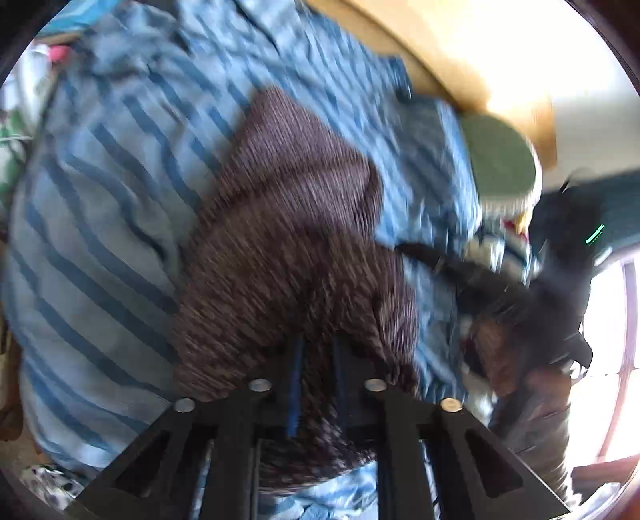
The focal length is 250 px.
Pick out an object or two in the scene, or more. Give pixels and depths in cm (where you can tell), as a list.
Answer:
- green cushion (499,156): 49.8 cm
- blue striped bedsheet (99,240)
- dark brown-and-white knit garment (279,240)

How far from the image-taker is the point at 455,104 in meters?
0.52

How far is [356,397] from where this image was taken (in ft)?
0.23

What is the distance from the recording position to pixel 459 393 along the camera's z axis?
0.44 m

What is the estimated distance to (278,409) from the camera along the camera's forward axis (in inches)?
2.55

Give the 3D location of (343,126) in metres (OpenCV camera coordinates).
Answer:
(0.040, -0.230, 0.348)

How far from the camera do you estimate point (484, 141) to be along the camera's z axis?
52.3 centimetres

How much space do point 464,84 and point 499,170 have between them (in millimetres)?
257

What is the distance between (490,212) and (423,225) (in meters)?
0.25

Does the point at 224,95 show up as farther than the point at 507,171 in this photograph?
No

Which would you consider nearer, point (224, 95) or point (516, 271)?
point (224, 95)

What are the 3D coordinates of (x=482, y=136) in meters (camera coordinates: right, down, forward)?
(0.482, -0.391, 0.525)

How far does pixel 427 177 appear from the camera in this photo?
1.430 ft

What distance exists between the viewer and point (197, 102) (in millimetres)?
182

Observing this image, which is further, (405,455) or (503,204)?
(503,204)

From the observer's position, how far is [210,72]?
0.18 metres

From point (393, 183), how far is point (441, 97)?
0.39m

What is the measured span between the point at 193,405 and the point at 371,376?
61 millimetres
